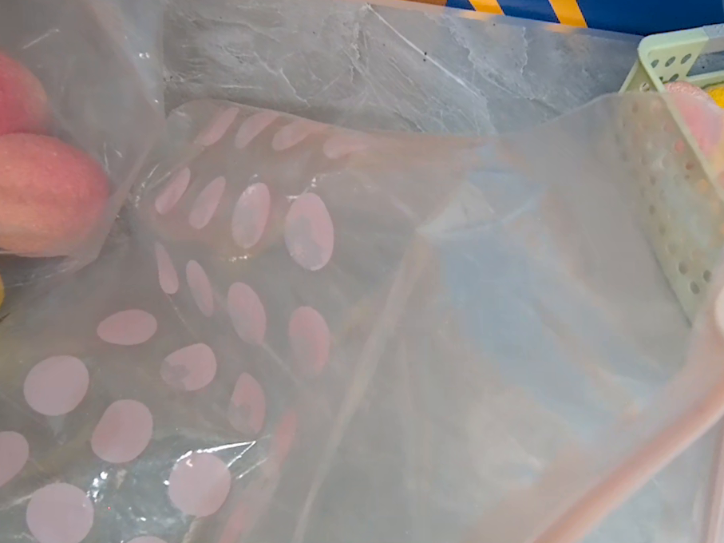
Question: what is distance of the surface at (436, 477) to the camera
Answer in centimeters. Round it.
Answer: 29 cm

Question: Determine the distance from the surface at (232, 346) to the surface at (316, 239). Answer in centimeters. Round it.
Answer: 8 cm

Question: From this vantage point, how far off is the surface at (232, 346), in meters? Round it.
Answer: 0.32 m

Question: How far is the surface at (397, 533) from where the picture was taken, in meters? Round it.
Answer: 0.28 m

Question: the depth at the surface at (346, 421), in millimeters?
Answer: 303 mm

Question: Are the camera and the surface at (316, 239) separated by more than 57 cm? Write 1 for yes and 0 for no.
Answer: 0

